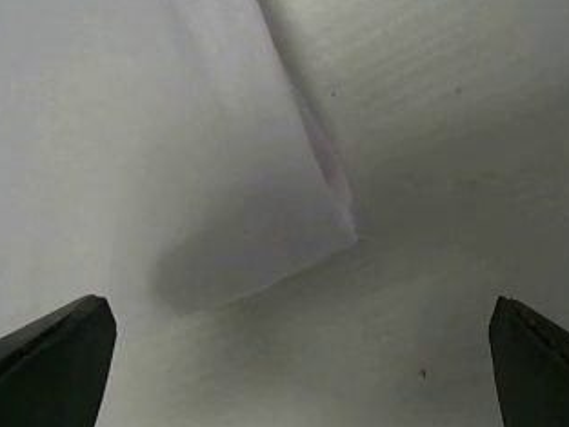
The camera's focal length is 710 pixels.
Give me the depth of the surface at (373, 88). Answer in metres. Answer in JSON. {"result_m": 0.152}
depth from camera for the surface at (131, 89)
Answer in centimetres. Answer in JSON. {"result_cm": 16.4}
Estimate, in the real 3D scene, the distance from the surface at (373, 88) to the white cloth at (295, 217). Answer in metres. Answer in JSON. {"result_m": 0.036}
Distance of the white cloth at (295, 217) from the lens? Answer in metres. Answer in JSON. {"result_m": 0.168}
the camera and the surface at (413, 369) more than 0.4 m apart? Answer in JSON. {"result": false}
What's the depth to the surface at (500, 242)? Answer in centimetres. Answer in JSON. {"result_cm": 15.9}
